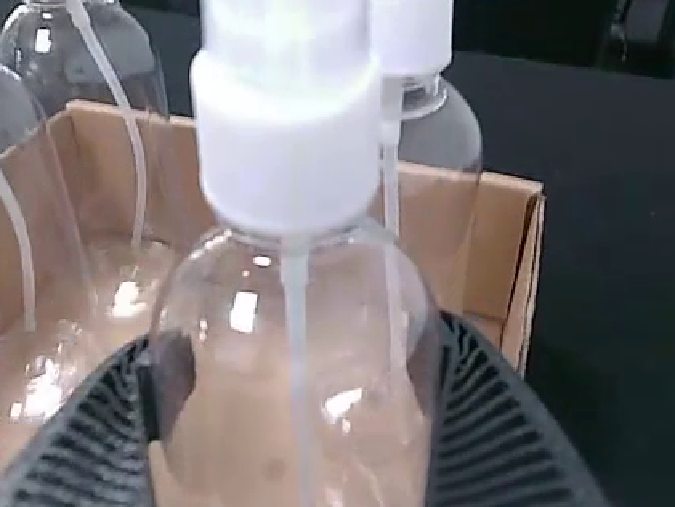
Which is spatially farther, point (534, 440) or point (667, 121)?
point (667, 121)

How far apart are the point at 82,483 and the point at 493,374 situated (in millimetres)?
57

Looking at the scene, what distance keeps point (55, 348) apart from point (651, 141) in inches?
9.25

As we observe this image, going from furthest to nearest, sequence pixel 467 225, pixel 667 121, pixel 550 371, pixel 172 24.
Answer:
1. pixel 172 24
2. pixel 667 121
3. pixel 550 371
4. pixel 467 225

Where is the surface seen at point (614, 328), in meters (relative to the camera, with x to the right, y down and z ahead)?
(0.083, 0.022, 0.220)

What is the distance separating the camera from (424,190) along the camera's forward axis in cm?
14.6

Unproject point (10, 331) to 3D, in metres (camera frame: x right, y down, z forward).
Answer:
(-0.090, 0.021, 0.201)

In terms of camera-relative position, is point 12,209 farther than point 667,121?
No

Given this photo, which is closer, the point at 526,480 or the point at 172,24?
the point at 526,480

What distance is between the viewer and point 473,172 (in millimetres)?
150

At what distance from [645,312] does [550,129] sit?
101 millimetres

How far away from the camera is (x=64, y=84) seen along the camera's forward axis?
175 millimetres

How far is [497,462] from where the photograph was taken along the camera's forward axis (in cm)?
9.3

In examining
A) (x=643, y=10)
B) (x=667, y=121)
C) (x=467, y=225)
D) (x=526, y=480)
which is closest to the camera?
(x=526, y=480)

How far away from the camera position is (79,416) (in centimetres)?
10.0

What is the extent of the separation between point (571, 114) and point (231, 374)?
24.4 cm

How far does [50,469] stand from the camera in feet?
0.298

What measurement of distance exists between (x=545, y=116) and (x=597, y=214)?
6.5 centimetres

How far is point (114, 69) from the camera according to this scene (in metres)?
0.178

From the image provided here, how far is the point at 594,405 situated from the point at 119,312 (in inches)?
5.39

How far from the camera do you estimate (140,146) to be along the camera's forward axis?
7.78 inches

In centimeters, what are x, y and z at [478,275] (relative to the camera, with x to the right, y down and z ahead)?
(4.0, 0.6, 20.5)

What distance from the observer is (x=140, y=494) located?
90 mm
